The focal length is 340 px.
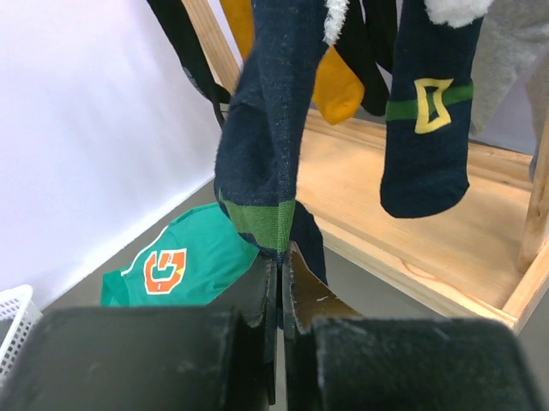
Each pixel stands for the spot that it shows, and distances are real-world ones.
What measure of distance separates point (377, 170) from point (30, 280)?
2.364ft

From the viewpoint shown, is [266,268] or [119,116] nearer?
[266,268]

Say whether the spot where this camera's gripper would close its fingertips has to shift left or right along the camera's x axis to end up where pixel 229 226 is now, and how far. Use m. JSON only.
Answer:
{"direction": "left", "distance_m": 0.074}

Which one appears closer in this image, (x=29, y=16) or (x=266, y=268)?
(x=266, y=268)

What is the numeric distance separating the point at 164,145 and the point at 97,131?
131 millimetres

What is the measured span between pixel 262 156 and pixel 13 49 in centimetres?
62.3

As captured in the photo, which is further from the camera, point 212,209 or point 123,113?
point 123,113

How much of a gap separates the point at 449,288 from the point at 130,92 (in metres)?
0.63

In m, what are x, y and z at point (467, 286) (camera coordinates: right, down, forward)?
(0.225, 0.096, 0.396)

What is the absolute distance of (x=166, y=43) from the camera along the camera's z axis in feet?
2.13

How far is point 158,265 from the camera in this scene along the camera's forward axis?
1.688ft

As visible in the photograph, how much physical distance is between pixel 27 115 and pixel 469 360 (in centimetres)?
72.4

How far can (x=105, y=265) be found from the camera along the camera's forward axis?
709mm

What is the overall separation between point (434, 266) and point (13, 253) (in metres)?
0.75

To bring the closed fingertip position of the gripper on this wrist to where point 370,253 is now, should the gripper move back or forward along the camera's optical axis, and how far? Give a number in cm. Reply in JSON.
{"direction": "forward", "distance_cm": 27.4}

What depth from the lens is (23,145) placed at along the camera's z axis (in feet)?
1.92

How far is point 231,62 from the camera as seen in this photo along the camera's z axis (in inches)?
23.94

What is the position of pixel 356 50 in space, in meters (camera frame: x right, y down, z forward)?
(0.111, -0.225, 0.479)

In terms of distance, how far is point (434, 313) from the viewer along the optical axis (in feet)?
0.11

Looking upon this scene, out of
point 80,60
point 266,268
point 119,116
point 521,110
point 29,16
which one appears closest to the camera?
point 266,268

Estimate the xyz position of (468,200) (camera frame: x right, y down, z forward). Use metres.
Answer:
(0.271, -0.008, 0.475)

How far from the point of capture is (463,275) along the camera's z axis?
406 millimetres

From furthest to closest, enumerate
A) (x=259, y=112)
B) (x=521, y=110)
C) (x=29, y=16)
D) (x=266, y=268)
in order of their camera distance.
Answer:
(x=29, y=16) → (x=521, y=110) → (x=259, y=112) → (x=266, y=268)

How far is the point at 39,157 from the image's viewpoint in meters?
0.60

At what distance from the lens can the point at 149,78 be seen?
0.65m

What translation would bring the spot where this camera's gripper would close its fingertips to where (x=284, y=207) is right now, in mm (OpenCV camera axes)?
(1, -19, -34)

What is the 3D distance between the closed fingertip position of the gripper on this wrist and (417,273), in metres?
0.28
